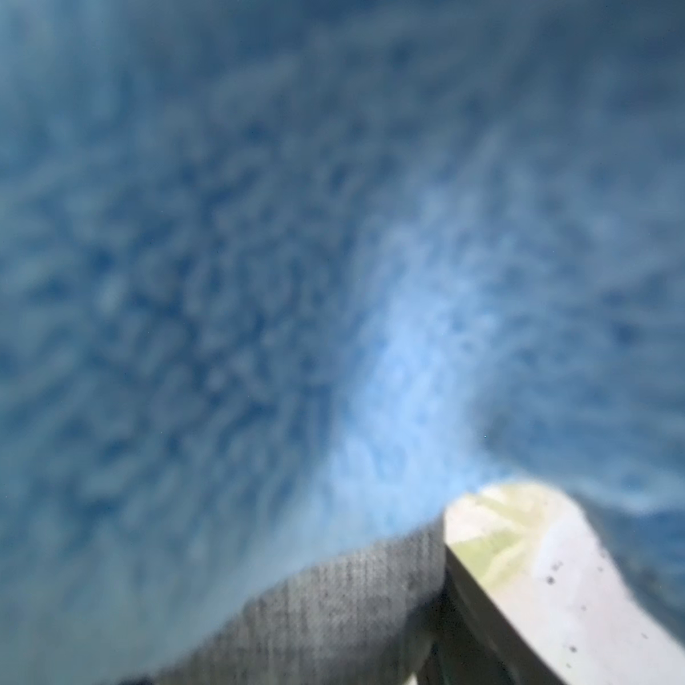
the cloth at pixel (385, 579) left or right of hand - right
